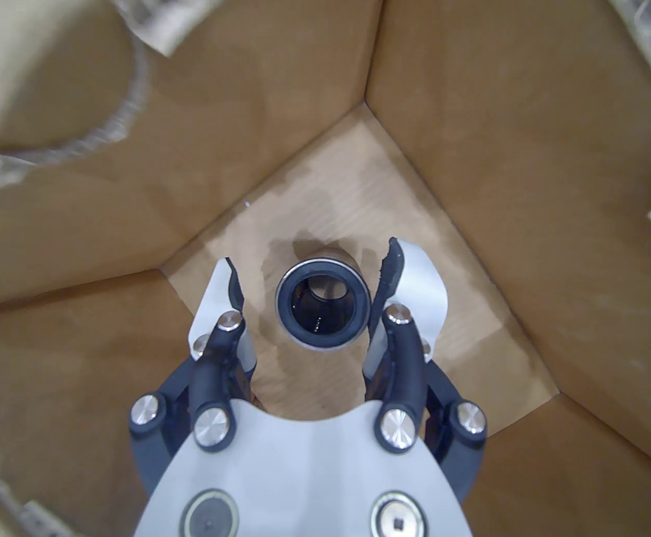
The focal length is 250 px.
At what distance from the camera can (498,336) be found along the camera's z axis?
0.20 metres

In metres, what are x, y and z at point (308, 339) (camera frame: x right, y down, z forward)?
(-0.009, 0.034, 0.118)

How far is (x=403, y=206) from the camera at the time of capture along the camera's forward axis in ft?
0.61

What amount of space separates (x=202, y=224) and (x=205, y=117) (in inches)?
4.24

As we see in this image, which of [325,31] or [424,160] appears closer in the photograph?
[325,31]

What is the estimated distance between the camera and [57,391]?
0.10m

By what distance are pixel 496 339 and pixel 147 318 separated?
0.26 m

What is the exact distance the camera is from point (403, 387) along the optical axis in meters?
0.07

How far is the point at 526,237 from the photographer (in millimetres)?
121

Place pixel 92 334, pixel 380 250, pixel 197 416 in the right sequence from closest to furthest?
pixel 197 416
pixel 92 334
pixel 380 250

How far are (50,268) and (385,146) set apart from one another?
0.21 metres

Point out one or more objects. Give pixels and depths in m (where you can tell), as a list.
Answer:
- black-rimmed hollow cylinder (323, 304)
- box floor (459, 325): 0.197 m

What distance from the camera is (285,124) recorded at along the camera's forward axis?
0.436ft

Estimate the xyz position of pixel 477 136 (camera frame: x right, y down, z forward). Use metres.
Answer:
(0.067, -0.058, 0.105)

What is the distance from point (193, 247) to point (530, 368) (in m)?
0.29

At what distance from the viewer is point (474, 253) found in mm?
186

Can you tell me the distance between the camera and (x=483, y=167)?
0.379 feet

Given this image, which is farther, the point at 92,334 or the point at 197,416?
the point at 92,334
